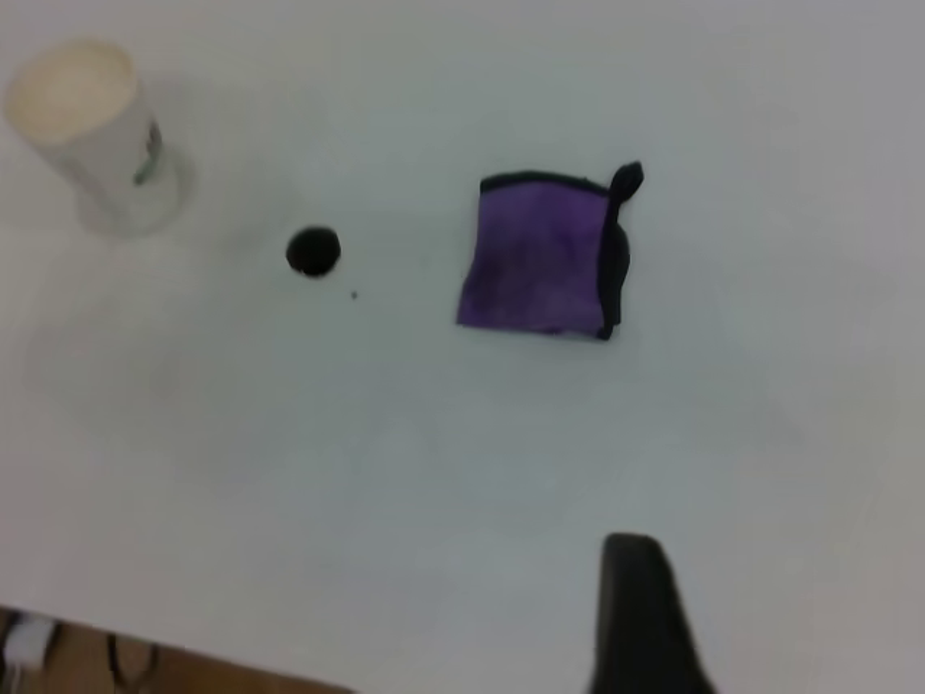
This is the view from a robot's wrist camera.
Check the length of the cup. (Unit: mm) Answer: 127 mm
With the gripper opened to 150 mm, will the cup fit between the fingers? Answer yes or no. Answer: yes
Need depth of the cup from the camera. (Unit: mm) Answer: 558 mm
